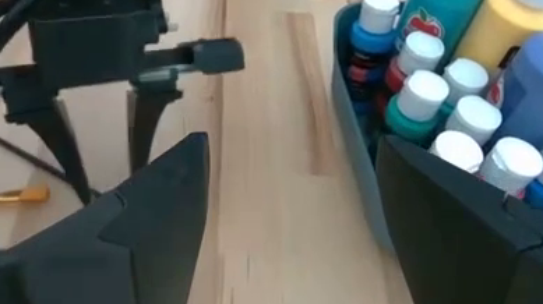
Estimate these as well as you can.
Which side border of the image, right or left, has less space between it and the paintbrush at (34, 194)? left
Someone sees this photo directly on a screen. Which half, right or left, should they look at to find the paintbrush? left
